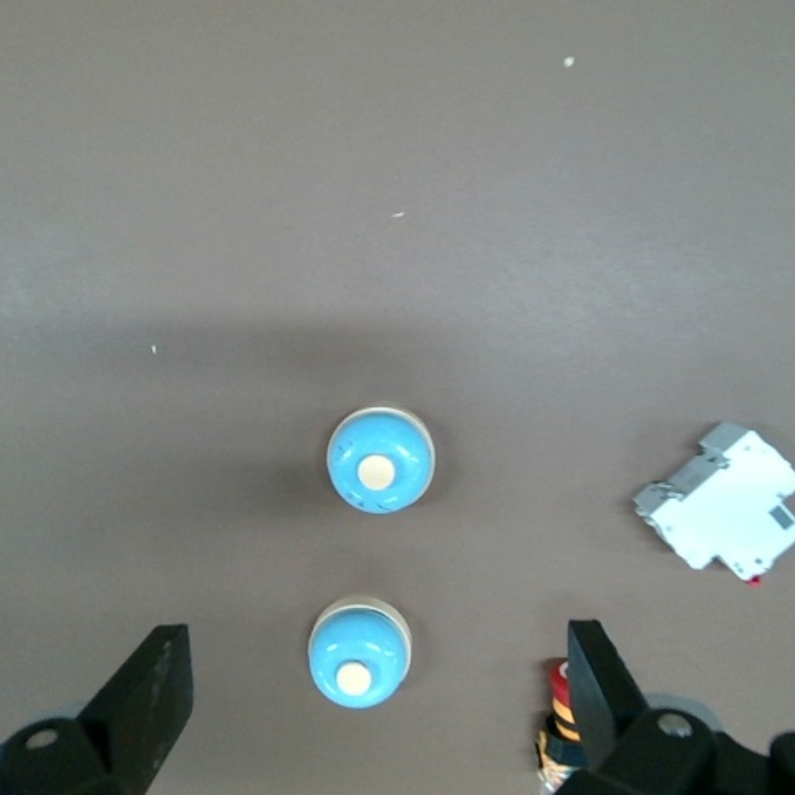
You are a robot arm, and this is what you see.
The physical width of the bell comes out to 6.1 cm.
The depth of the bell is 36.9 cm.
